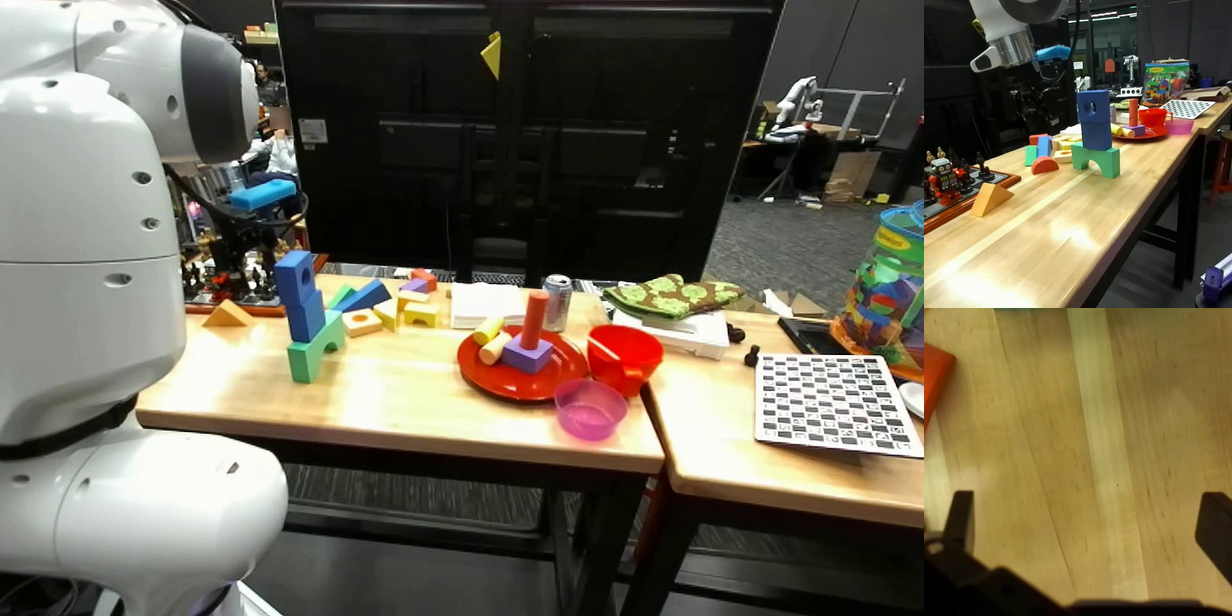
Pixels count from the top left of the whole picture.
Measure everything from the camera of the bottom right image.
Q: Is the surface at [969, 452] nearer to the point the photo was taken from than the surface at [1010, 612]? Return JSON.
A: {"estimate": false}
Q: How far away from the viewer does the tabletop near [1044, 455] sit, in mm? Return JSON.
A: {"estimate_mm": 301}
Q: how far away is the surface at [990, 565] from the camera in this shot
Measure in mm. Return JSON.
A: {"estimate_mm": 303}
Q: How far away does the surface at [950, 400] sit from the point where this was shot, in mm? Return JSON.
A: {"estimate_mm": 286}
